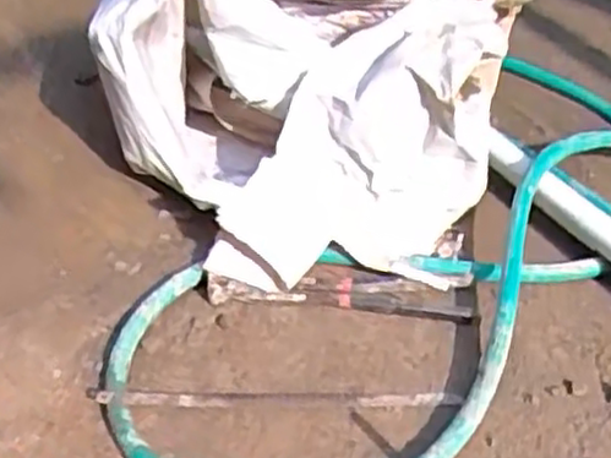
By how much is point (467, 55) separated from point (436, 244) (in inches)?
7.38

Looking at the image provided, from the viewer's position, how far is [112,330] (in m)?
0.76

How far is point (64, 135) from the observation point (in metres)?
1.02

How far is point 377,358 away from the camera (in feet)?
2.50

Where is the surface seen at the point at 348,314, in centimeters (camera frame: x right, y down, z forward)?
(3.9, 7.8, 79.3)

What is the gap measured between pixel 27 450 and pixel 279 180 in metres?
0.33

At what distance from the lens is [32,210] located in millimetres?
918

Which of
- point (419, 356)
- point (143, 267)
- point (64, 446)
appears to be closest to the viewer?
point (64, 446)

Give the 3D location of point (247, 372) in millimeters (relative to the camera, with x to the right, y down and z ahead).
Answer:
(-50, 124, 744)

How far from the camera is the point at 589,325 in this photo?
79.1 cm

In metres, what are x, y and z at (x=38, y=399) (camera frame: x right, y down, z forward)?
(-0.217, 0.139, 0.701)

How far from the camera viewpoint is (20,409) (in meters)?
0.69

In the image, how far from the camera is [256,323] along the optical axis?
0.78 m

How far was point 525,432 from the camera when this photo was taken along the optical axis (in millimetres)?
700

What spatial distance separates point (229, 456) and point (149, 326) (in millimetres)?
156

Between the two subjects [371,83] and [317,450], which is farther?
[371,83]

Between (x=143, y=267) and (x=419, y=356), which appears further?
(x=143, y=267)

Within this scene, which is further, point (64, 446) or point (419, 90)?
point (419, 90)

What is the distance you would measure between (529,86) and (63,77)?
0.62m

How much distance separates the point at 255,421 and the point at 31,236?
0.35 metres

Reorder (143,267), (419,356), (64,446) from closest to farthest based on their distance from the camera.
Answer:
(64,446)
(419,356)
(143,267)

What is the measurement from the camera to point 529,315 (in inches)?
31.94

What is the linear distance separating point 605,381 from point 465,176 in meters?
0.24
